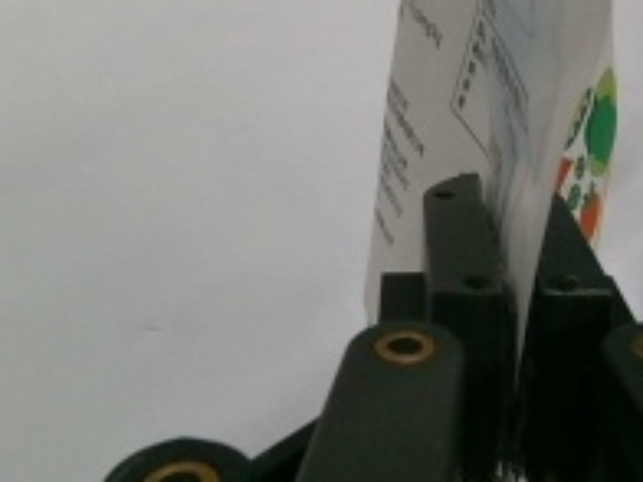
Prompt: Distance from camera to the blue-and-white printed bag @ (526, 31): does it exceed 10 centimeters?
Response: nope

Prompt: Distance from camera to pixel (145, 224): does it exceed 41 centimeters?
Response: nope

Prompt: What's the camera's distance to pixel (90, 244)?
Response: 23.0 centimeters

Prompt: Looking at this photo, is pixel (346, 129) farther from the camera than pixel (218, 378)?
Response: yep

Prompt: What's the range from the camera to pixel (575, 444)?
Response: 8.2 centimeters

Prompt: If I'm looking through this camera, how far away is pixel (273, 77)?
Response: 27.9 centimeters

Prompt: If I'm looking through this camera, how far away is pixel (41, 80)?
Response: 26.2 centimeters

